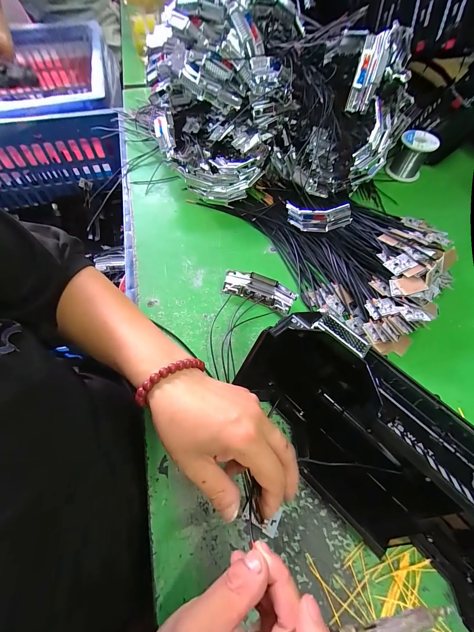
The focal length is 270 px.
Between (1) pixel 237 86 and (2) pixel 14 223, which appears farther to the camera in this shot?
(1) pixel 237 86

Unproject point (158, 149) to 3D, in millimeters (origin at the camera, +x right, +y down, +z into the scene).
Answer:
(-153, -324, 515)

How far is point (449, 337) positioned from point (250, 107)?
0.439 metres

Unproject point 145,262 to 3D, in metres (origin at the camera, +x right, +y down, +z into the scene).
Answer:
(-0.139, -0.082, 0.403)

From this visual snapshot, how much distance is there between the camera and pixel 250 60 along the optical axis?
14.93 inches

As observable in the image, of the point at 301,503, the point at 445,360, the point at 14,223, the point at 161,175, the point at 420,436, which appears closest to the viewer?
the point at 420,436

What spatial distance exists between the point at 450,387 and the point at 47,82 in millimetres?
1686

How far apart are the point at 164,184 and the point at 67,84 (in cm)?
118.0

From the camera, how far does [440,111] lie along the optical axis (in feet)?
1.504

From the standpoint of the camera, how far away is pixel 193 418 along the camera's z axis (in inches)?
7.59

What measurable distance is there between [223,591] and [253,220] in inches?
16.83

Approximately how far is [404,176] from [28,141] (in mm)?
931

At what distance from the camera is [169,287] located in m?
0.378

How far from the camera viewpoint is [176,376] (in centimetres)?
21.4

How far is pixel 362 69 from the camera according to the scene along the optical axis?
1.248ft

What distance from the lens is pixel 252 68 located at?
390mm

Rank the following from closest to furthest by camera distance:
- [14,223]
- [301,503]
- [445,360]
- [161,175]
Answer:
[14,223], [301,503], [445,360], [161,175]

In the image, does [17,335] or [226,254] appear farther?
[226,254]

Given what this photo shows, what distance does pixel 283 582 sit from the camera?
6.26 inches

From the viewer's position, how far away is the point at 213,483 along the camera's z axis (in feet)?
0.636

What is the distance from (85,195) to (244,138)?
2.039 ft

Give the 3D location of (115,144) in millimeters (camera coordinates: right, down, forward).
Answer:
(-341, -479, 742)
